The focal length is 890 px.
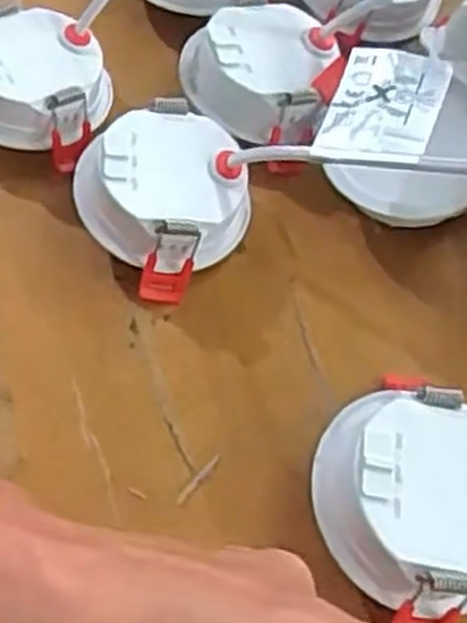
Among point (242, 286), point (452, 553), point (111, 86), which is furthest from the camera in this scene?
point (111, 86)

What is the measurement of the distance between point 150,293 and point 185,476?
0.234ft

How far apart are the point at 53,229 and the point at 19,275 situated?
2.5 cm

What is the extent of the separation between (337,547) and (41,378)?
121 millimetres

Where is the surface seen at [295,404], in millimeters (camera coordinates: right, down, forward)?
(22, 34, 341)

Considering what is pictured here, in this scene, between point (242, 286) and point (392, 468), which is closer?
point (392, 468)

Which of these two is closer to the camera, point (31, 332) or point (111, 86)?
point (31, 332)

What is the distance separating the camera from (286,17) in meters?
0.388

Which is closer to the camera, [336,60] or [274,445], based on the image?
[274,445]

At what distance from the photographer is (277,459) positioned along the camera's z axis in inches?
12.99

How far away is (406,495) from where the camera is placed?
0.972 ft

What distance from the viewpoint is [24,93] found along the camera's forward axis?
354 mm

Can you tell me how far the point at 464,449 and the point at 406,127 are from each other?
11.3cm

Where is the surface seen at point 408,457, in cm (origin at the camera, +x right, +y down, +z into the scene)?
(5.6, 4.6, 30.2)

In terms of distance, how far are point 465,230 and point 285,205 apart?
0.074 m

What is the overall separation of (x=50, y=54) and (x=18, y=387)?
0.469 ft

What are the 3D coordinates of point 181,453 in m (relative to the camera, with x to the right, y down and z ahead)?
(-0.019, 0.051, 0.330)

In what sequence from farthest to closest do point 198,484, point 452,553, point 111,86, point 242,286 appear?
point 111,86 → point 242,286 → point 198,484 → point 452,553

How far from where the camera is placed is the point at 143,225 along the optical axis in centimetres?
33.6

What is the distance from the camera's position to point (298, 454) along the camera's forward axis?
0.331 metres

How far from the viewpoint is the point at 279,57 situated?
0.372m

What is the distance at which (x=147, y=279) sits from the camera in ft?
1.151

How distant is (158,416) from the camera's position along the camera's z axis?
334 mm
